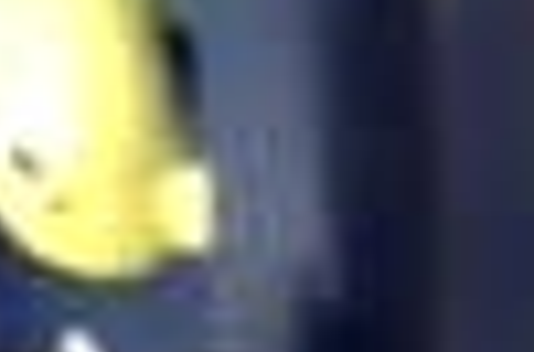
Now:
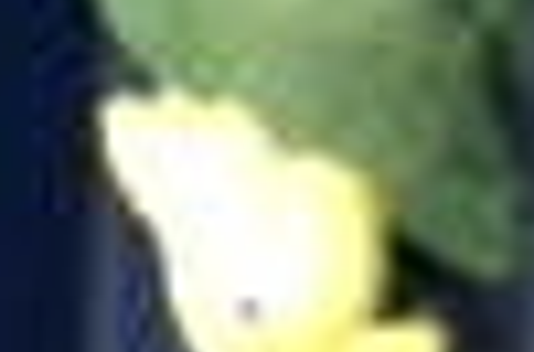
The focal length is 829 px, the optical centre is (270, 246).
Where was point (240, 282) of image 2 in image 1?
[2, 121]
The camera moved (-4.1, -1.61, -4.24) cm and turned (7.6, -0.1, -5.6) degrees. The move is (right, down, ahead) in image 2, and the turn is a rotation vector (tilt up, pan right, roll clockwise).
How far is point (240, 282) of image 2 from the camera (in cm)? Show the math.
Match in image 1: (2, 121)
Lens distortion: too large to triangulate
Depth: about 18.4 cm
